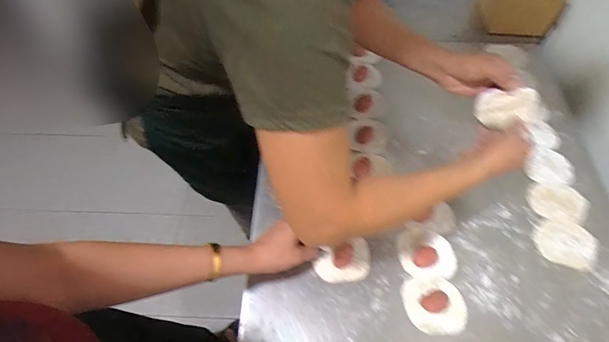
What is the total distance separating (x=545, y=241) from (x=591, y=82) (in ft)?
1.20

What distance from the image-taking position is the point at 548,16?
737 mm

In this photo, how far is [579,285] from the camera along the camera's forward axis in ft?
1.70

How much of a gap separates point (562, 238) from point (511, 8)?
1.582 feet

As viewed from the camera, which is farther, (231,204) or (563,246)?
(231,204)

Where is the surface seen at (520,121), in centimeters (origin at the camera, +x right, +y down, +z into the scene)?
(31.6, -7.2, 50.6)

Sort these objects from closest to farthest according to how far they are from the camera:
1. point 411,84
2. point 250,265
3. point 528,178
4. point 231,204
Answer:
point 250,265 < point 528,178 < point 411,84 < point 231,204

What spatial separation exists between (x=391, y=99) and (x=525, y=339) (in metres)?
0.47

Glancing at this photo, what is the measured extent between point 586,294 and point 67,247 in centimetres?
68.0

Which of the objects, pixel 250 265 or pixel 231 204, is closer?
pixel 250 265

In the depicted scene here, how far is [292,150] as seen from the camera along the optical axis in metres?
0.35

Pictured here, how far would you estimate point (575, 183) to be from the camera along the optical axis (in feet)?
1.98

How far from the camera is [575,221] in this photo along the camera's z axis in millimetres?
569

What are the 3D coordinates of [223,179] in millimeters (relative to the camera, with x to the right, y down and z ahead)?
(-191, 20, 809)

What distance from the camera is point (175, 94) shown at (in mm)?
530

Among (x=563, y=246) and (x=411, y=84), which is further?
(x=411, y=84)

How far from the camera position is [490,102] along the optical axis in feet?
1.73

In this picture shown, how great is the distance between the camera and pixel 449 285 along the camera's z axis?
1.687ft

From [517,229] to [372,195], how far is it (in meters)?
0.33

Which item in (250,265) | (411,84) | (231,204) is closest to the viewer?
(250,265)

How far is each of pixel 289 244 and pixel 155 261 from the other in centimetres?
17.4

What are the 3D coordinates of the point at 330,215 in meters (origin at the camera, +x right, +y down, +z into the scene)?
(0.028, 0.050, 0.380)

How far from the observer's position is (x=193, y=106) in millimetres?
559
